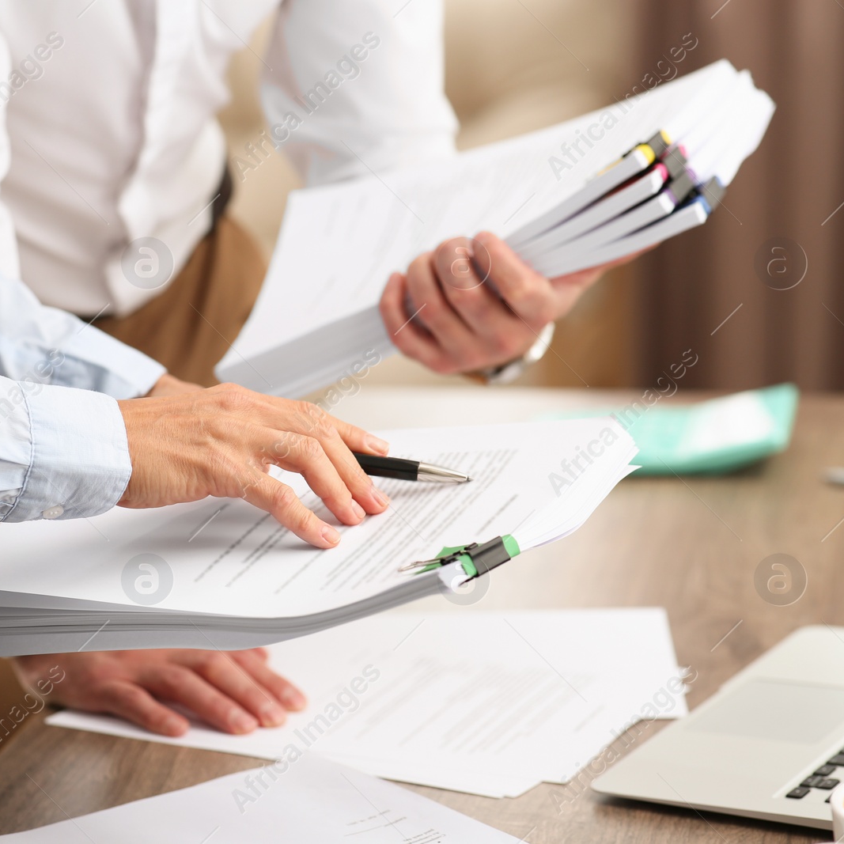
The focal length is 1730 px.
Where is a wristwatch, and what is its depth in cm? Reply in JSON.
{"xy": [520, 362], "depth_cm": 100.4}
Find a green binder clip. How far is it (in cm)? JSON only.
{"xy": [470, 557], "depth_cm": 63.8}
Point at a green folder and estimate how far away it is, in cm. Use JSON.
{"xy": [708, 429], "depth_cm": 114.6}
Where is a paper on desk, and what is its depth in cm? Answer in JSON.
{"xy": [462, 694], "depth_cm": 81.5}
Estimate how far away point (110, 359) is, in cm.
85.9
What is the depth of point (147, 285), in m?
1.186
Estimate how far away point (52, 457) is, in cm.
65.9
